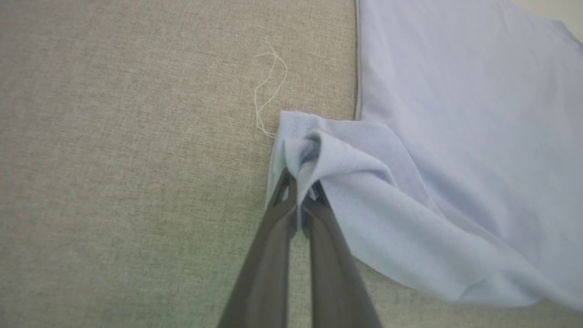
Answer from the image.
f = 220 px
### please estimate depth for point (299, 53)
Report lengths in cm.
16.5 cm

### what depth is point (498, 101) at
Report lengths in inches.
7.7 in

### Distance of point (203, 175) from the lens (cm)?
12.7 cm

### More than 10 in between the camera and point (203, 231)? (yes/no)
no

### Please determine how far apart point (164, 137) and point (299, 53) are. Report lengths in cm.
10.9 cm

